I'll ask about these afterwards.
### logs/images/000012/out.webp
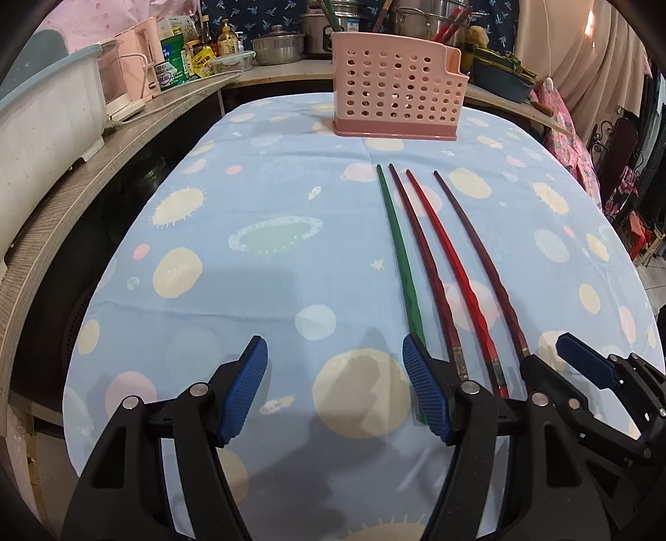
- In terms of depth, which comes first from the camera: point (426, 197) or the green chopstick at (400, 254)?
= green chopstick at (400, 254)
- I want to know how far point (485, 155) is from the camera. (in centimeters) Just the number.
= 29.4
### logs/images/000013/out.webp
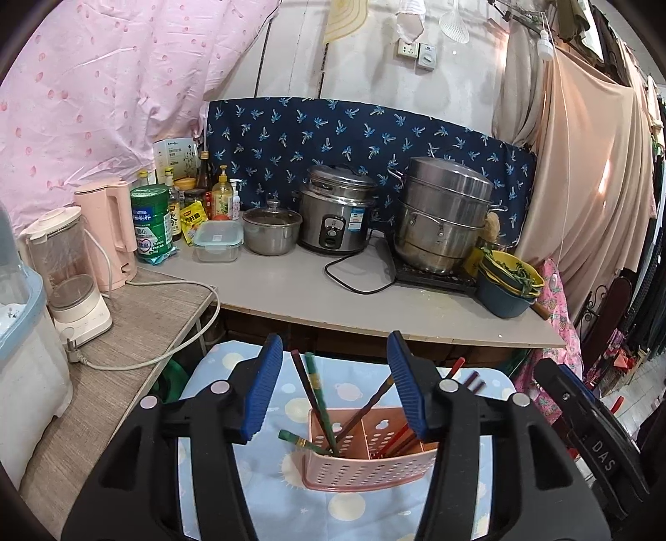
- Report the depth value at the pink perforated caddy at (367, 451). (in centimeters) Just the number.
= 23.6
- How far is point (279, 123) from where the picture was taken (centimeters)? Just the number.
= 88.3
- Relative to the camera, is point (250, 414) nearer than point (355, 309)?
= Yep
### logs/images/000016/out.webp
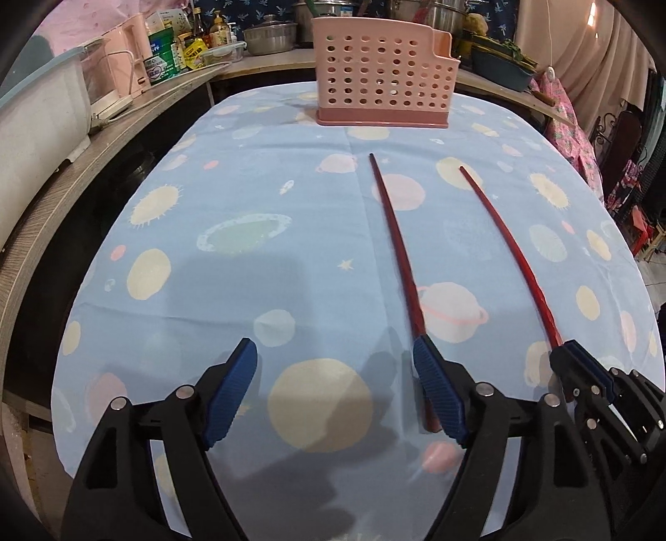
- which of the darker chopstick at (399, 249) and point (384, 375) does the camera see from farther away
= darker chopstick at (399, 249)
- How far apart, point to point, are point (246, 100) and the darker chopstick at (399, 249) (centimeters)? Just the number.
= 41.8
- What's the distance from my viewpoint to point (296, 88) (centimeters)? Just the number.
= 40.7
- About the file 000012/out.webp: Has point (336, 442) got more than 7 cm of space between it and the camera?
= Yep
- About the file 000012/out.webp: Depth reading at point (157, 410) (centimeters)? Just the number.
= 6.5
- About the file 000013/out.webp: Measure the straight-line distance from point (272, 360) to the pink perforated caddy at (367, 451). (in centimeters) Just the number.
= 22.3
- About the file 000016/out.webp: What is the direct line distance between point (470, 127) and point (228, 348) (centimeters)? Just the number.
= 41.4
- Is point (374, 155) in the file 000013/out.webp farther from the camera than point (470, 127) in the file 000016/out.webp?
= Yep
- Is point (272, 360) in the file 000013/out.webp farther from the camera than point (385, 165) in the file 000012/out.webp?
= Nope
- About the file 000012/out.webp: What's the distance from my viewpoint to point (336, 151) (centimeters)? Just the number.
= 27.9
